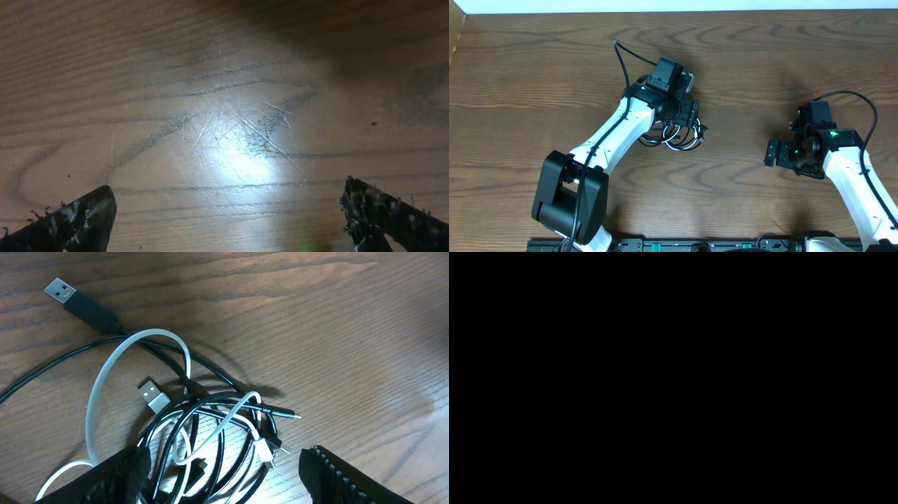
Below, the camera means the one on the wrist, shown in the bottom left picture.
offset from gripper axis to the black-bodied USB plug at [70, 294]:
Left by 9.6 centimeters, then up by 5.7 centimeters
tool tip to the flat silver USB plug at [152, 394]:
8.9 centimeters
the black-bodied USB plug at [70, 294] z distance from camera:
13.9 centimeters
